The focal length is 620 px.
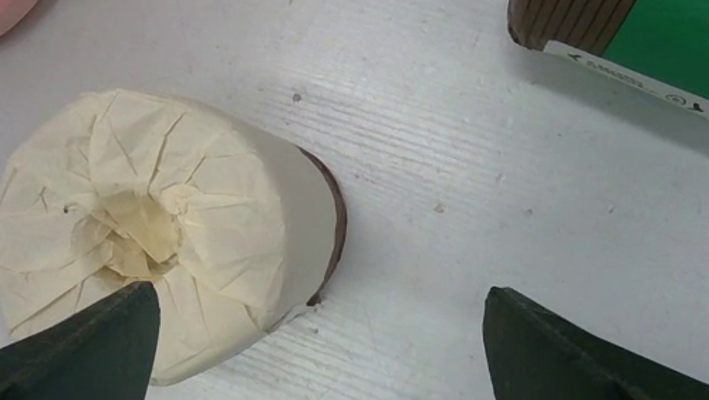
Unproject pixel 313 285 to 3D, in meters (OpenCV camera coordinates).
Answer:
(-0.018, 0.037, 0.268)

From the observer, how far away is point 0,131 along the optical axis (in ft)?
1.154

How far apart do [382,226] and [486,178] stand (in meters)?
0.057

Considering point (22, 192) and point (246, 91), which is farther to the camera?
point (246, 91)

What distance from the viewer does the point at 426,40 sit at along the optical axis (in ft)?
1.045

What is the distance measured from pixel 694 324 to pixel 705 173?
0.232 ft

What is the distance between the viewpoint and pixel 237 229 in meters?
0.210

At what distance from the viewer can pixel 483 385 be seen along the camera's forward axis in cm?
30.4

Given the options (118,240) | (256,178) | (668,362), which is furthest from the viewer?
(668,362)

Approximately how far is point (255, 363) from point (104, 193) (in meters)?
0.141

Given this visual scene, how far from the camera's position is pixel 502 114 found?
310 mm

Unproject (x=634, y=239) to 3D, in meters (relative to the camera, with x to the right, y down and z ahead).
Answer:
(0.133, 0.019, 0.298)

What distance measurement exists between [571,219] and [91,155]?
0.715 ft

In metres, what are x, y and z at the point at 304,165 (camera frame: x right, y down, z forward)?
(-0.021, -0.015, 0.261)

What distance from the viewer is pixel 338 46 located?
0.325 meters

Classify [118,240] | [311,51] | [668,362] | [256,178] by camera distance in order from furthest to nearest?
[311,51] > [668,362] > [118,240] > [256,178]

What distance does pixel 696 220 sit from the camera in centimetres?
29.4

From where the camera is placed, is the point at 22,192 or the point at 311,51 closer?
the point at 22,192

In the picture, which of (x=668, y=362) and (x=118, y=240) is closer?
(x=118, y=240)

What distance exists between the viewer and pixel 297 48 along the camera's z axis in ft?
1.078

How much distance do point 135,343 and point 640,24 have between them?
0.201 m

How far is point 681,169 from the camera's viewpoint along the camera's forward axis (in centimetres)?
29.6

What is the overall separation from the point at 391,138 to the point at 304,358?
0.122 m
